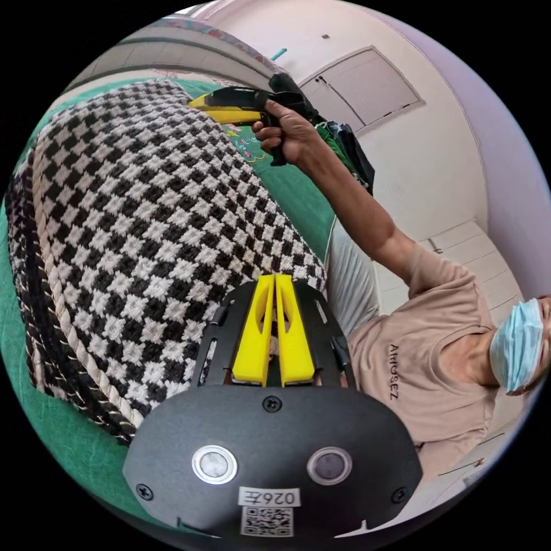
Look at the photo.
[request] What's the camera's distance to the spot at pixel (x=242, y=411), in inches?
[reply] 1.7 inches
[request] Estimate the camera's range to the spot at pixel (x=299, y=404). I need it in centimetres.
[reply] 4.5 centimetres
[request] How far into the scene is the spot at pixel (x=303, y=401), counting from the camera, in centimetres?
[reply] 4.6 centimetres
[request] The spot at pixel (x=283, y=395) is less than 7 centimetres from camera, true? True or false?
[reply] True
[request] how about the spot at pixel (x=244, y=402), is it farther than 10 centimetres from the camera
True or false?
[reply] False
